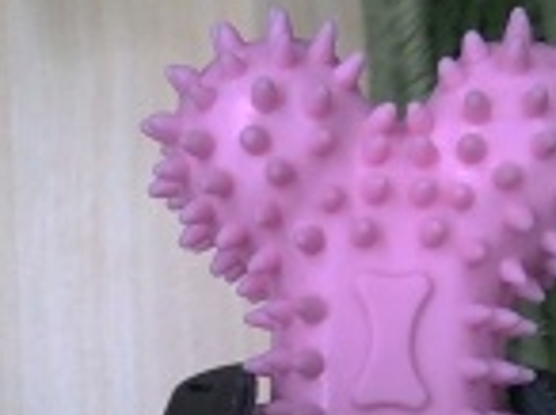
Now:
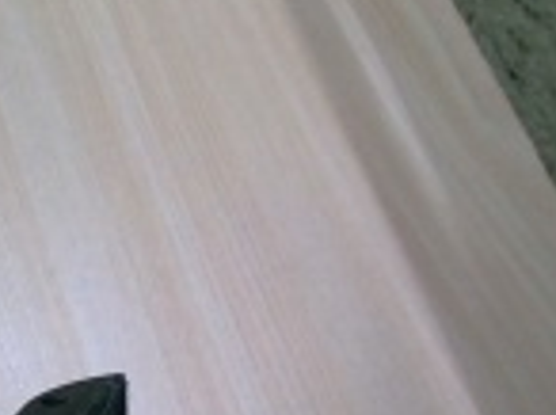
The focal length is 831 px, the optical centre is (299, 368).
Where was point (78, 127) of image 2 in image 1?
out of view
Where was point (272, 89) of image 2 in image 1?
out of view
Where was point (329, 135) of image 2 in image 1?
out of view
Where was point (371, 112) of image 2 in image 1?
out of view
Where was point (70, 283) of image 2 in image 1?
out of view
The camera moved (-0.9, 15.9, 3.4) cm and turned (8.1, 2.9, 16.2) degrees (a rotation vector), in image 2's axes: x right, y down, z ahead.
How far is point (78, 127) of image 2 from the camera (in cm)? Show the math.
Match in image 1: out of view, so can't triangulate
Estimated depth ≈ 24.1 cm
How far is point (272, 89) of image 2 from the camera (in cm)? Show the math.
Match in image 1: out of view, so can't triangulate
Estimated depth ≈ 23.6 cm
